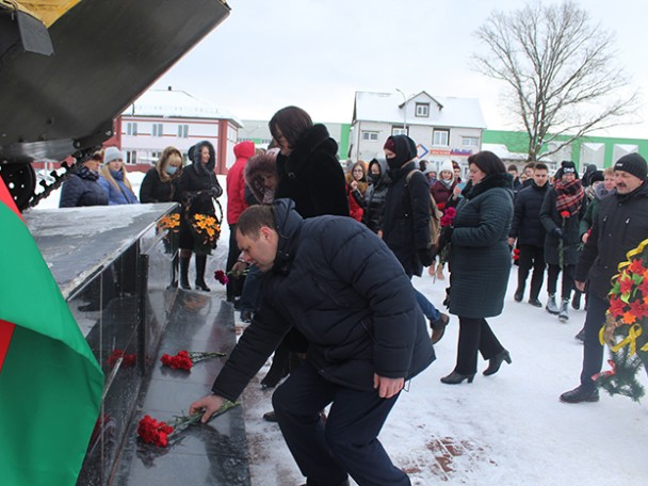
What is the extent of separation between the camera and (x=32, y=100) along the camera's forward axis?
164 inches

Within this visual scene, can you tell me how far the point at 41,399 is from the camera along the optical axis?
1.51 meters

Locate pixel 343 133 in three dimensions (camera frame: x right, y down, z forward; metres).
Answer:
(2.15, -11.95, 71.73)

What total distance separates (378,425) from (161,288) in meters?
2.81

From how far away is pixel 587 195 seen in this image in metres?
9.45

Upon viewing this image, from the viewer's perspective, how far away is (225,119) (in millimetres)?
55870

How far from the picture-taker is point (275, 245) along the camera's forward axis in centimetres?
282

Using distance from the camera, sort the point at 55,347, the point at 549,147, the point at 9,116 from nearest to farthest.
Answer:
the point at 55,347 < the point at 9,116 < the point at 549,147

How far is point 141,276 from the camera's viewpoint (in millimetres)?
4029

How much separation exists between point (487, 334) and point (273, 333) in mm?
2766

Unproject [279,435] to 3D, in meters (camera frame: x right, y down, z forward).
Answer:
(-0.28, 1.21, 4.12)

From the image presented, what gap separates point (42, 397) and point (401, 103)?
2291 inches

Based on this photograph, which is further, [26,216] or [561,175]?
[561,175]

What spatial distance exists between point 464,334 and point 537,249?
12.7 ft

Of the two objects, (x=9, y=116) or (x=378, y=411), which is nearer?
(x=378, y=411)

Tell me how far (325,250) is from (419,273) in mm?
2908

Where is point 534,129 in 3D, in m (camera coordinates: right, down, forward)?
(11.42, -6.16, 35.75)

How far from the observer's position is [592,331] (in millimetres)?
4802

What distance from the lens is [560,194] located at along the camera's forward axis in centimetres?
826

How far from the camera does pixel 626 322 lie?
14.3 ft

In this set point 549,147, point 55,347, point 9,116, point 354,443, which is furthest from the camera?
point 549,147

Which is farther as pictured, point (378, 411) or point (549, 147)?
point (549, 147)

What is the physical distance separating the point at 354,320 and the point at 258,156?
84.8 inches
